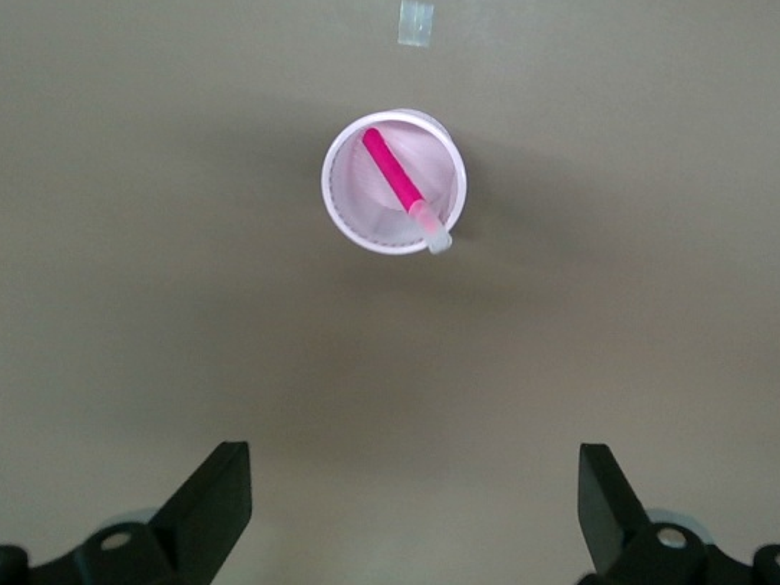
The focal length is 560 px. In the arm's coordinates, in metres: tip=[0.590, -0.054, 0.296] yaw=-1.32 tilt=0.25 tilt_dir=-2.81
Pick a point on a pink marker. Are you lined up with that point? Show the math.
Pink marker: pixel (436, 235)
Where the gripper would land: (428, 242)
Offset right in the image: about 0.004 m
Offset up in the image: about 0.005 m
Image right, in the arm's axes = (cos(yaw), sin(yaw)) = (cos(-1.32), sin(-1.32)) = (0.248, -0.969)
Image up, in the arm's axes = (-sin(yaw), cos(yaw)) = (0.969, 0.248)
Move = offset right * image right + offset up * image up = 0.004 * (0.248, -0.969) + 0.005 * (0.969, 0.248) = (0.006, -0.003) m
Target = tip + move = (0.590, -0.054) + (0.006, -0.003) = (0.596, -0.057) m
Length of the move = sqrt(0.006^2 + (-0.003)^2) = 0.007 m
Lined up (within 0.02 m)? 0.007 < 0.02, so yes
